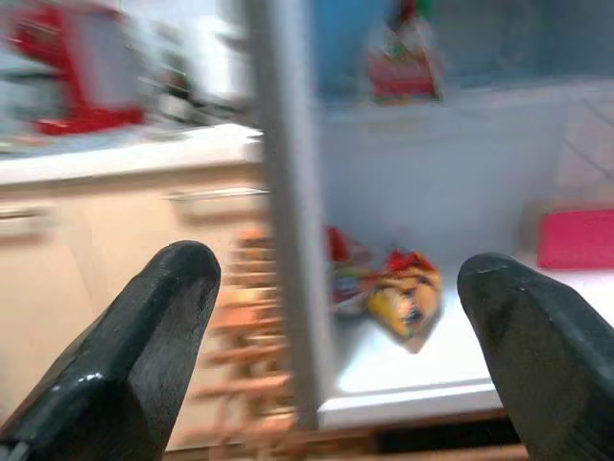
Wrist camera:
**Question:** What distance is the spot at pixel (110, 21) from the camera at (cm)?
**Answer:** 85.9

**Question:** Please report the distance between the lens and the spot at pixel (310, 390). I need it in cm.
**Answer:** 22.6

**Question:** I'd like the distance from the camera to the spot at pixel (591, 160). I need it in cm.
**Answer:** 39.8

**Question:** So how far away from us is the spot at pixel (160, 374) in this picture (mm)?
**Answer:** 69

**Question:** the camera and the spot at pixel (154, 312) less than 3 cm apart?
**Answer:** No.

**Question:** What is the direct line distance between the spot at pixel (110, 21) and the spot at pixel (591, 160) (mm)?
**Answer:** 953

